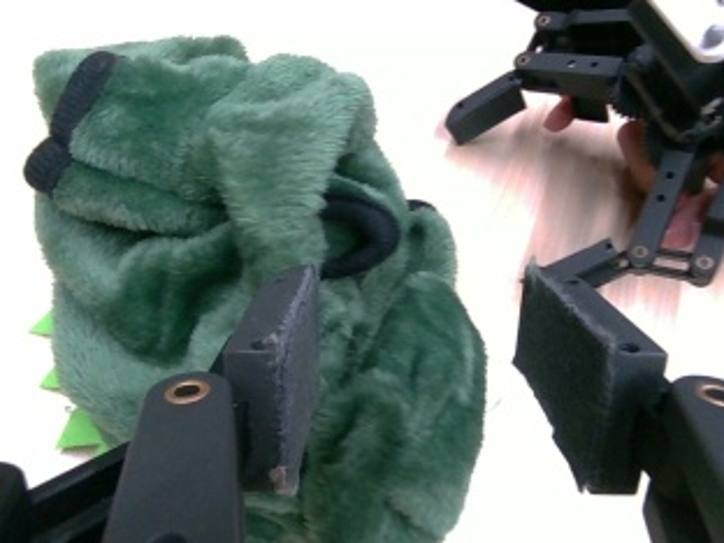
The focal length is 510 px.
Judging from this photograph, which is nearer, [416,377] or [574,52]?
[416,377]

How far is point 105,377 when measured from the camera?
0.15m

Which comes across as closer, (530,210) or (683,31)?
(683,31)

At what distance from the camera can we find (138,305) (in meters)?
0.15

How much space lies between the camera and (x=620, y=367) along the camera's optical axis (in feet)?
0.23

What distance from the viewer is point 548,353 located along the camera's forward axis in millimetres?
91

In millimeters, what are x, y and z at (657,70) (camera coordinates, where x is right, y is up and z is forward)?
(121, 82, 201)

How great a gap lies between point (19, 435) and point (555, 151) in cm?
27.9

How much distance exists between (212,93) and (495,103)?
152mm

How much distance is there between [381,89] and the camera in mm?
277

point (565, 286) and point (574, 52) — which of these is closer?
point (565, 286)

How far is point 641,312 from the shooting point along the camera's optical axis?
0.796ft

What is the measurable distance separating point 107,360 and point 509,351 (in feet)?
0.50

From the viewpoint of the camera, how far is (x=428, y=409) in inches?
5.51

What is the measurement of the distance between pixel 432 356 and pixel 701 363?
0.555 ft

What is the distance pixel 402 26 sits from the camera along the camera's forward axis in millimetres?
310

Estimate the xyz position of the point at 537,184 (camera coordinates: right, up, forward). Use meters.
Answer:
(0.095, 0.047, 0.269)

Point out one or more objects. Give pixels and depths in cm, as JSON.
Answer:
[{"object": "plush", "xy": [233, 263], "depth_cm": 14.9}]
